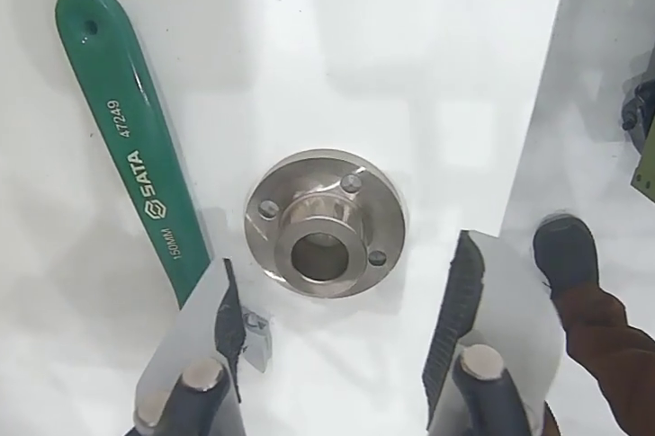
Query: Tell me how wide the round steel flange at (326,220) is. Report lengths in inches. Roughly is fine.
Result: 2 inches
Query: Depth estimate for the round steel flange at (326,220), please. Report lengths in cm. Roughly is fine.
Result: 14 centimetres
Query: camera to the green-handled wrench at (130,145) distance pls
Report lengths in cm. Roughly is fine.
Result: 14 centimetres
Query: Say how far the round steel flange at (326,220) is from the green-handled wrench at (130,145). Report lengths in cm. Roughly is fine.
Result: 7 centimetres
